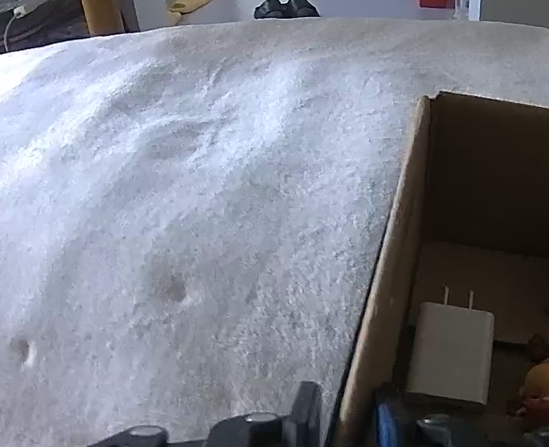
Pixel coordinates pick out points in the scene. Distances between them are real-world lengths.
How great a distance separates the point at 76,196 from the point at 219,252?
0.149 meters

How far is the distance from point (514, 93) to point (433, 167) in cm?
26.2

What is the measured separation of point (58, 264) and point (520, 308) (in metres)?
0.273

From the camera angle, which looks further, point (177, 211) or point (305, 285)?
point (177, 211)

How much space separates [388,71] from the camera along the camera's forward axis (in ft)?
1.627

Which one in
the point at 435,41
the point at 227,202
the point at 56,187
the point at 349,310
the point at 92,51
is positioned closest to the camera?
the point at 349,310

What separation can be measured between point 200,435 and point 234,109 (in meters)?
0.321

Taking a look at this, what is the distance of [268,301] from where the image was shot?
0.268m

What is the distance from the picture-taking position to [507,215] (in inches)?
9.63

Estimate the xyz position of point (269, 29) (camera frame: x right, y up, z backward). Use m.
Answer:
(-0.011, 0.240, -0.629)

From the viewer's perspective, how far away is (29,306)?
296 millimetres

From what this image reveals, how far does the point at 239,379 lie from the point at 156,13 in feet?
5.532

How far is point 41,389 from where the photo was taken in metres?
0.249

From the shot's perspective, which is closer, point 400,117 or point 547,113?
point 547,113

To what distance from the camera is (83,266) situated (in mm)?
315

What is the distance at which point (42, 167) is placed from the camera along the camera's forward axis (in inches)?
17.12

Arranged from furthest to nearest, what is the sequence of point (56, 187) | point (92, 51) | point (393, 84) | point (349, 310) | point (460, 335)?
point (92, 51) > point (393, 84) > point (56, 187) > point (349, 310) > point (460, 335)

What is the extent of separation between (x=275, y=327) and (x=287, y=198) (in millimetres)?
109

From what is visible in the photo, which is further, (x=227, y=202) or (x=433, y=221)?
(x=227, y=202)

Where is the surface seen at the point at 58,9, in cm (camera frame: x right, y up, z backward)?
(-57.7, 55.8, -122.4)

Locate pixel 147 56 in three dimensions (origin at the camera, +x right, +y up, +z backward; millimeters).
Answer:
(-159, 204, -616)

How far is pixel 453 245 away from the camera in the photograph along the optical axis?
265 millimetres

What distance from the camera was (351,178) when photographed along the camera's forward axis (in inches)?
13.83
